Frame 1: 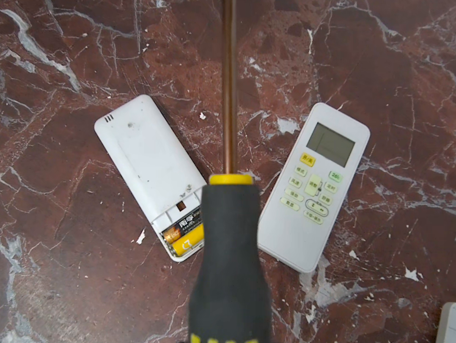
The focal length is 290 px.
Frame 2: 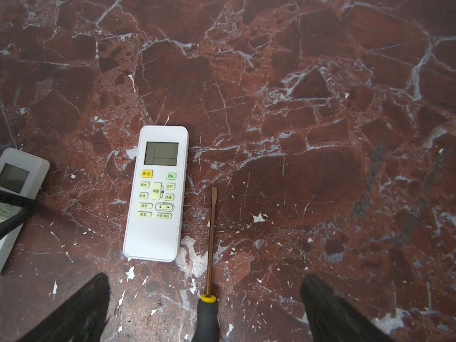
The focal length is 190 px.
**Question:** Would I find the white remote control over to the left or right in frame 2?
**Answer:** left

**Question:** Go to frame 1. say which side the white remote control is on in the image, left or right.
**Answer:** right

